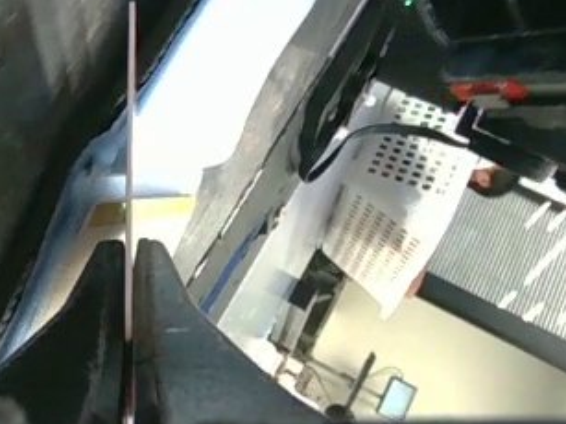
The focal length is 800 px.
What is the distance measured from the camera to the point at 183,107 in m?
0.17

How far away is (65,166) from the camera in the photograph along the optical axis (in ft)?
0.53

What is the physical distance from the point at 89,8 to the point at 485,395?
16.559 ft

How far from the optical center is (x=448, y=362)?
5043 millimetres

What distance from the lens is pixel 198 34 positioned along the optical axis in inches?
6.44

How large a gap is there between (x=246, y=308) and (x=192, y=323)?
0.49 metres

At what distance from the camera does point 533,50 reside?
212 millimetres

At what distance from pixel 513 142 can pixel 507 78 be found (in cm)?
25.4

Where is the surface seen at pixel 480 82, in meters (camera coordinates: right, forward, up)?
(0.051, 0.222, 0.035)

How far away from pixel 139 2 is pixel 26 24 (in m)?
0.04

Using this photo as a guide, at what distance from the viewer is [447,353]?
16.600 ft

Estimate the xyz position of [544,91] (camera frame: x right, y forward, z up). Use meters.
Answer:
(0.065, 0.217, 0.031)

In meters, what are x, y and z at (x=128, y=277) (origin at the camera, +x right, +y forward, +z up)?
(-0.023, 0.117, -0.010)

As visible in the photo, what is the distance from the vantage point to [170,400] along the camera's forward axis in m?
0.07

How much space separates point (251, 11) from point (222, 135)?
36mm

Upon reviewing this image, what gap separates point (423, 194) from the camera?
32.04 inches

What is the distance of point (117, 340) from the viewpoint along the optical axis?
0.10 meters
